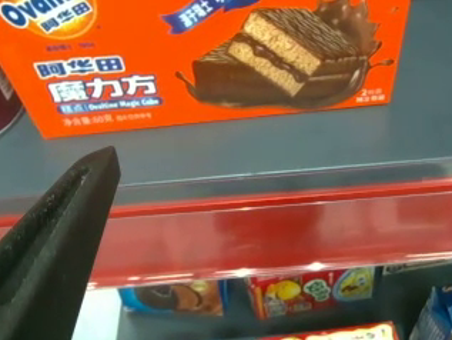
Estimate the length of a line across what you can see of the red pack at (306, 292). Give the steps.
Actual size ≈ 14.6 cm
Endpoints: (251, 298), (373, 286)
Apparent size = √((373 − 251)² + (298 − 286)²) = 123 px
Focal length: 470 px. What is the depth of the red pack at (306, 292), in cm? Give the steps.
Depth = focal length × actual size ÷ apparent size = 470 × 14.6 ÷ 123 = 55.8 cm
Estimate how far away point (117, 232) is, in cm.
20.4
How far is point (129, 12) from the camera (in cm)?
17.7
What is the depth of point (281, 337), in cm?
47.0
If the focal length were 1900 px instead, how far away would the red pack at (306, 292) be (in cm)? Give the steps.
Depth = focal length × actual size ÷ apparent size = 1900 × 14.6 ÷ 123 = 225.5 cm
